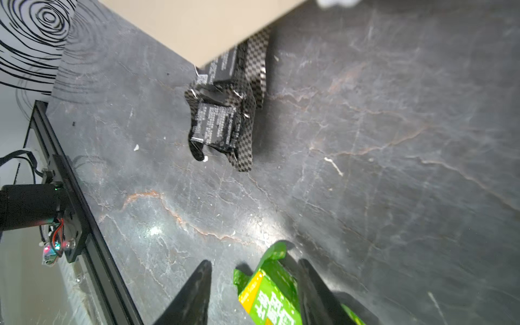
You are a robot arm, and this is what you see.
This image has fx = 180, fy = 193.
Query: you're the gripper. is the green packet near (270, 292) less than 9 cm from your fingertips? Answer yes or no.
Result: yes
